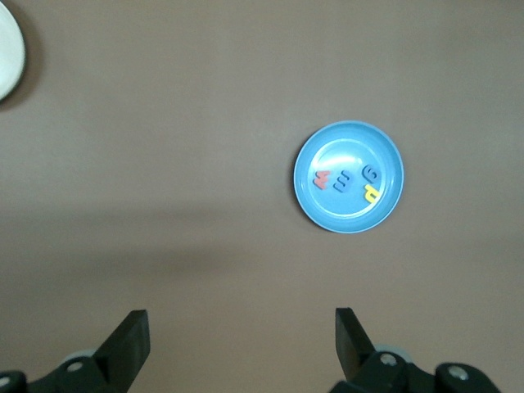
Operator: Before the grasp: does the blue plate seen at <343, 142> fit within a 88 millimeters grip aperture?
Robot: No
